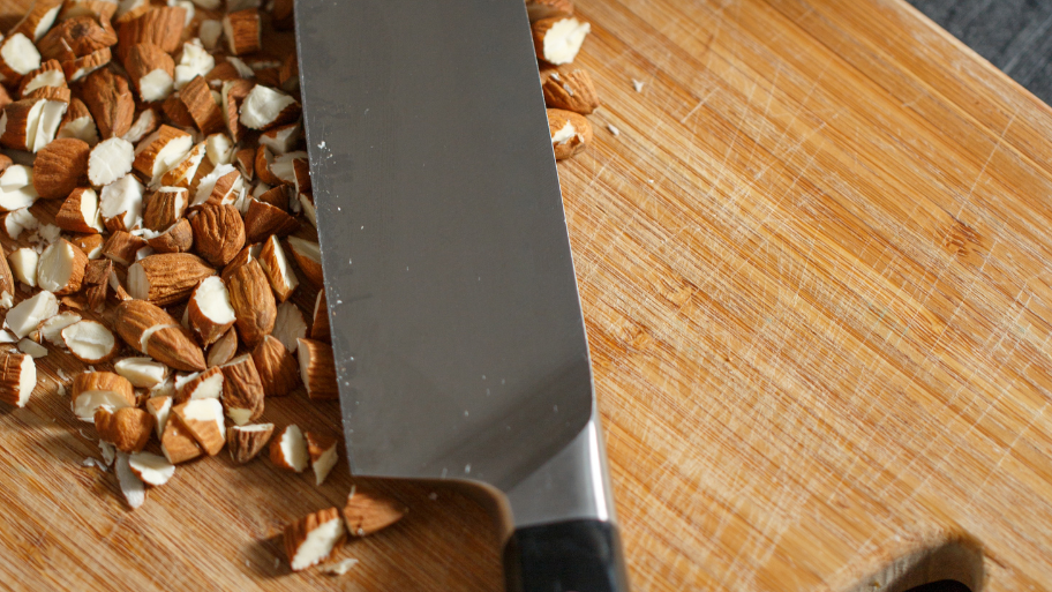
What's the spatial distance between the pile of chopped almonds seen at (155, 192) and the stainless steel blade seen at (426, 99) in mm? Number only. 61
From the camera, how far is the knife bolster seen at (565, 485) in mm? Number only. 355
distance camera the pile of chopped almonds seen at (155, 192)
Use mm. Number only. 397
